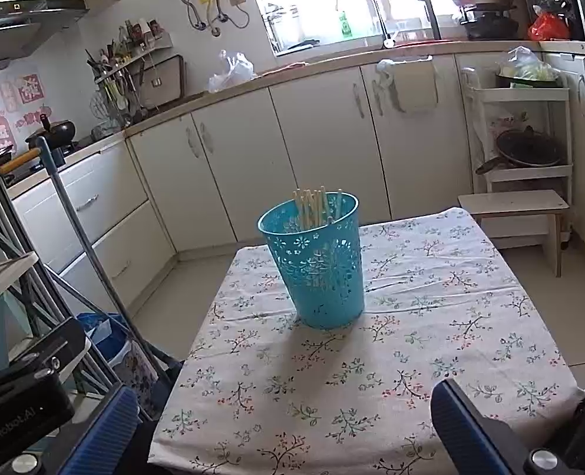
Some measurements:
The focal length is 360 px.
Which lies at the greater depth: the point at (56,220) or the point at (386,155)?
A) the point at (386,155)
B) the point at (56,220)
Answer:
A
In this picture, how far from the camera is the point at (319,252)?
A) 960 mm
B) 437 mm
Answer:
B
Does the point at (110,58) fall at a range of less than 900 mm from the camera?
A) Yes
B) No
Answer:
B
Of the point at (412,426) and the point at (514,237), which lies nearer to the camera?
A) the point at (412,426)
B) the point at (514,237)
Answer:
A
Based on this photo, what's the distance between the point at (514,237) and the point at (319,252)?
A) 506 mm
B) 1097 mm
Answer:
B
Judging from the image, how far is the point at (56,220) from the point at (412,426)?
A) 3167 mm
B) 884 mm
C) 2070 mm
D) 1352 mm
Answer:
D
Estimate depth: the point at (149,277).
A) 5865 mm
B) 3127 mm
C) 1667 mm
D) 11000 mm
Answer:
C
